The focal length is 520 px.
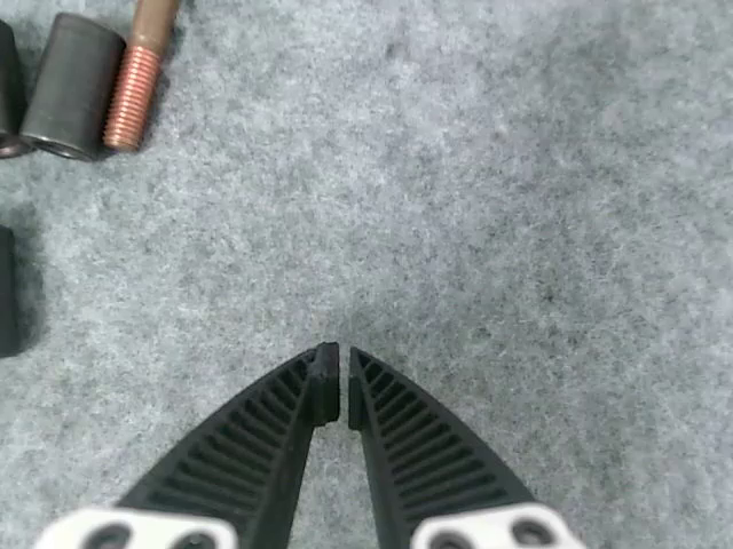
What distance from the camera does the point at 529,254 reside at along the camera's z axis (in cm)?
13.8

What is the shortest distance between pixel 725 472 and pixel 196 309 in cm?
14.2

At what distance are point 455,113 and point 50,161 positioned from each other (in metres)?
0.11

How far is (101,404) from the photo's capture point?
13.5 centimetres

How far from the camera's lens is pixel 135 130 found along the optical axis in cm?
13.7

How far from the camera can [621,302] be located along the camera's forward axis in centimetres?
13.6

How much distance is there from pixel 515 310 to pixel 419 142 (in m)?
0.05

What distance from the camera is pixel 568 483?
132 millimetres

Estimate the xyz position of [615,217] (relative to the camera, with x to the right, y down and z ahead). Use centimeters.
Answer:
(6.7, -1.3, 13.9)

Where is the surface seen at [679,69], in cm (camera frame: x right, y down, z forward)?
(8.7, -5.4, 14.3)

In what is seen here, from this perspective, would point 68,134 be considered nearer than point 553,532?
No

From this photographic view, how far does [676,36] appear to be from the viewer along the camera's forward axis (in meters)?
0.14

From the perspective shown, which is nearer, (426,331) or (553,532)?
(553,532)

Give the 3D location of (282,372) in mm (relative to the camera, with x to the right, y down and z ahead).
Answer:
(-17, 23, 114)

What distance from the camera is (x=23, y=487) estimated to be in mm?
133

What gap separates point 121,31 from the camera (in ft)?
0.47

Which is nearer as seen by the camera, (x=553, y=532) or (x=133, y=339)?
(x=553, y=532)

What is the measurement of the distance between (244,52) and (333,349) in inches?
3.34

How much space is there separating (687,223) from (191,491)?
0.442ft

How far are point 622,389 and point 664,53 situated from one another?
9.2 centimetres

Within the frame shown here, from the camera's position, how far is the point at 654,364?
13.5cm
